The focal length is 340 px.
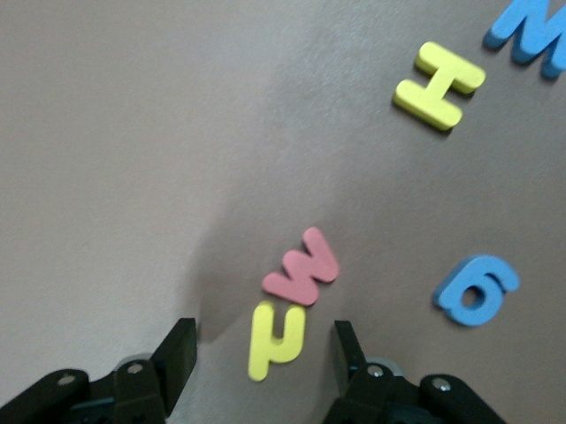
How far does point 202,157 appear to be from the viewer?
16.6 cm

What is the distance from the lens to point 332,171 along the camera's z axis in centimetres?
16.3

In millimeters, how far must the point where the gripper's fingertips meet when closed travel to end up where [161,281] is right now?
58

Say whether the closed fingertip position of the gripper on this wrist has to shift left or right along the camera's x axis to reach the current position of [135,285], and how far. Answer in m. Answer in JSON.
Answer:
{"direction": "left", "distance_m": 0.062}

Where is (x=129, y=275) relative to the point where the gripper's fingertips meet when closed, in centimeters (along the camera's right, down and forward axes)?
(-6.5, -3.3, 0.1)

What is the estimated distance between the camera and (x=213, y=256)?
0.164m

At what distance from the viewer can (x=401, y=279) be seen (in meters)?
0.159

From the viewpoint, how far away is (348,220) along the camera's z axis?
0.530 ft

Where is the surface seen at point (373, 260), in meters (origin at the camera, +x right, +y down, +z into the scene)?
(0.041, 0.021, 0.160)

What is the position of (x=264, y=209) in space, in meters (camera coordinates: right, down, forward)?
(-0.010, -0.003, 0.164)

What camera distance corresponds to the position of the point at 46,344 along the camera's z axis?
16.6 centimetres

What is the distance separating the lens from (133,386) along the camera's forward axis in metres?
0.102

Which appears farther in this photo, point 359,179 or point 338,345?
point 359,179

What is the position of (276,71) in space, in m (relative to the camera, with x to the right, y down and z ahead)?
(-0.005, -0.070, 0.166)

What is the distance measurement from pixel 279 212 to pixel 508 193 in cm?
10.7

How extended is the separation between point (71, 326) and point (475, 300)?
0.193m

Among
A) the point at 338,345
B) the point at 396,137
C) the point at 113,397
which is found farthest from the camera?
the point at 396,137

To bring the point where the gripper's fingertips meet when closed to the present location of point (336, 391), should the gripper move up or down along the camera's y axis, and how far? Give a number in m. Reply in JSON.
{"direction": "down", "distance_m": 0.020}

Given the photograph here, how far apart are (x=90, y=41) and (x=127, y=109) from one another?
0.041m

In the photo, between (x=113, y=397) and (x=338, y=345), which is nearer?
(x=113, y=397)

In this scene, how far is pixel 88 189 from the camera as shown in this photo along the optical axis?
0.168m

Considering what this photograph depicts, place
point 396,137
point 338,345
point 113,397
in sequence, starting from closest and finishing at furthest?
point 113,397
point 338,345
point 396,137

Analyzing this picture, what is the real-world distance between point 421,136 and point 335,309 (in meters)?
0.091

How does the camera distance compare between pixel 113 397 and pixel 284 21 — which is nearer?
pixel 113 397

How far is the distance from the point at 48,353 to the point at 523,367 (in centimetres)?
22.5

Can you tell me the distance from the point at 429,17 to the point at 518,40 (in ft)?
0.136

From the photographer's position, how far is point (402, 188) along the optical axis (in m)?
0.161
